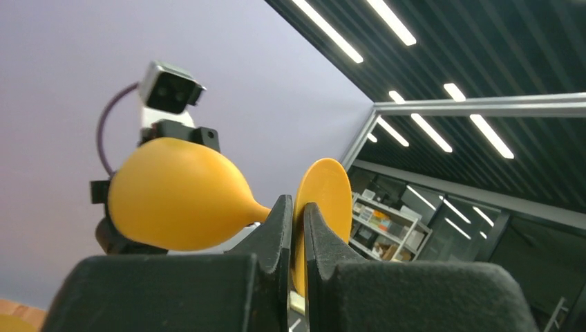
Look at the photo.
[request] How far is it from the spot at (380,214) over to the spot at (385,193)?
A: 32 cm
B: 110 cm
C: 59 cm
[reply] C
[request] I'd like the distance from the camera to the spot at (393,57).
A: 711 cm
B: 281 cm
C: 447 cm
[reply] B
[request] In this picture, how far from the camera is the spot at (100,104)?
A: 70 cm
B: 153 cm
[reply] A
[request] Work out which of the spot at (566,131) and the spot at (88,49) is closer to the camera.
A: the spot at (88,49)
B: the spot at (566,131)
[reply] A
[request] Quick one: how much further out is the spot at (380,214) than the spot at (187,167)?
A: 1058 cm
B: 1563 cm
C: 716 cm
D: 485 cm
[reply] D
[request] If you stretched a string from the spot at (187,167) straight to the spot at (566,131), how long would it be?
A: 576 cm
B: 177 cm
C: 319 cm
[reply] C
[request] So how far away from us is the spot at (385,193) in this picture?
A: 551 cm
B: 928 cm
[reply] A
